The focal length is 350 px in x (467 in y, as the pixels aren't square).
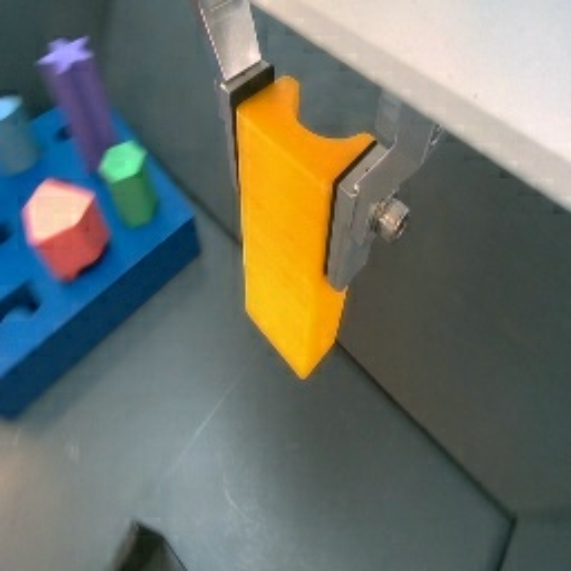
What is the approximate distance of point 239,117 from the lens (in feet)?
0.415

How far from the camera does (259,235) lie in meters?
0.151

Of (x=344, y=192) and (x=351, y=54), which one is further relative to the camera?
(x=344, y=192)

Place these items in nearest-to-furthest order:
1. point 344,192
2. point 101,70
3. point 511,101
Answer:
point 511,101
point 344,192
point 101,70

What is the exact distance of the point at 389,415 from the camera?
0.339m

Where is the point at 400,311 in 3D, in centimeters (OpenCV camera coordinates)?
(11.5, 1.8, 32.9)

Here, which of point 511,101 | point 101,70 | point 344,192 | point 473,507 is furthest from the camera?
point 101,70

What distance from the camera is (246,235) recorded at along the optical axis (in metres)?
0.158

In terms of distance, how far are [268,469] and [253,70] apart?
26.4 centimetres

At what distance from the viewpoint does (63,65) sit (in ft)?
1.007

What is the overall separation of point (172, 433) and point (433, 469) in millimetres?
244

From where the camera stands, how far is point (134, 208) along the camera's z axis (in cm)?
34.8

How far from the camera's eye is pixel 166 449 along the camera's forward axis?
1.049ft

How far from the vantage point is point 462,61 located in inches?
2.56

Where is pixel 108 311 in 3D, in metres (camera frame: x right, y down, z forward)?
(-0.172, 0.019, 0.348)

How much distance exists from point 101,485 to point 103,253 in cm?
16.4

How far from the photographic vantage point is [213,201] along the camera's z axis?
1.399ft

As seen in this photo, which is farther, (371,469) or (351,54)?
(371,469)

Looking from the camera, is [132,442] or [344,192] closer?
[344,192]

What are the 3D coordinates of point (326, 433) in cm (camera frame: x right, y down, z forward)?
(4.6, 10.6, 33.0)

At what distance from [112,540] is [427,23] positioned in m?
0.342

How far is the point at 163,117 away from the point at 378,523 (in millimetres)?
427

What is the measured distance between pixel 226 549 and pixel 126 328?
0.638 ft
